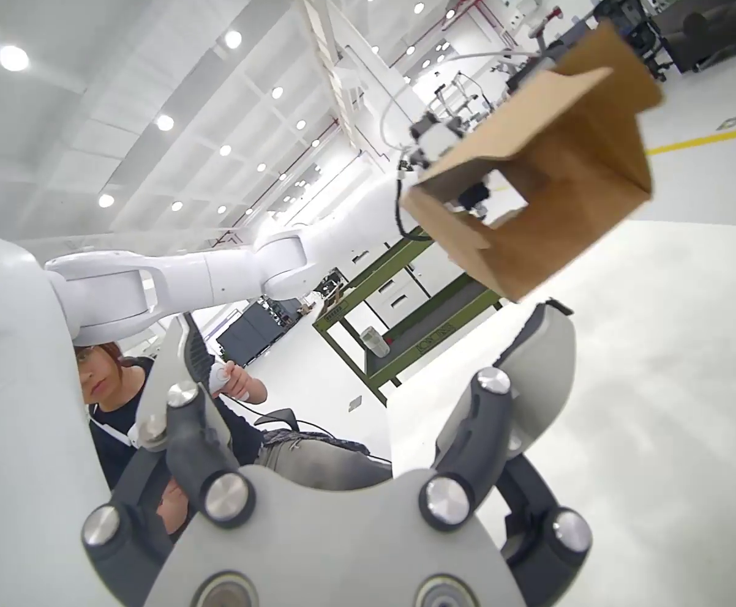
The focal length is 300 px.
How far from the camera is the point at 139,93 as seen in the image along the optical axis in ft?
10.466

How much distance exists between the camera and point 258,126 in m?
5.161

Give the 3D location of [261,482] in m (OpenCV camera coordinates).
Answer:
(-0.023, 0.038, 0.060)

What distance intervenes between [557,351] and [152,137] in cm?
525.1

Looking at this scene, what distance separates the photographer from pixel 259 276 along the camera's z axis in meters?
0.439

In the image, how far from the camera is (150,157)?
151.26 inches

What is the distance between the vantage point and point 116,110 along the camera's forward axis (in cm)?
310.5

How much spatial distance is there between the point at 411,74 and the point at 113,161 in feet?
19.664

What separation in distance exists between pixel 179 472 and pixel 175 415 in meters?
0.016

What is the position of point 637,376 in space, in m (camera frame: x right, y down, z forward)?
(0.294, 0.080, 0.326)

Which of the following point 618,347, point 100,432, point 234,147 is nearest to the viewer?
point 618,347

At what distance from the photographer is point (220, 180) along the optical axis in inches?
209.67

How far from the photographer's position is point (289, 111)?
217.21 inches

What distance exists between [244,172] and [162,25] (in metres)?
2.836

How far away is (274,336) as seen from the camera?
534.7 centimetres

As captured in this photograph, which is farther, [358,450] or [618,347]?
[358,450]

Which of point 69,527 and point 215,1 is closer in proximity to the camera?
point 69,527

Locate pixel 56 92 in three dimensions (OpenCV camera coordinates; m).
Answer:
(-3.316, -2.270, 2.570)

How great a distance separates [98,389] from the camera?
0.592m

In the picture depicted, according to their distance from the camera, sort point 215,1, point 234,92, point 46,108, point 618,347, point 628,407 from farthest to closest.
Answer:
point 234,92
point 215,1
point 46,108
point 618,347
point 628,407

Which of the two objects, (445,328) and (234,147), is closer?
(445,328)

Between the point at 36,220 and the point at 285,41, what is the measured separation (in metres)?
4.464

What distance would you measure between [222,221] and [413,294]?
577.5 centimetres
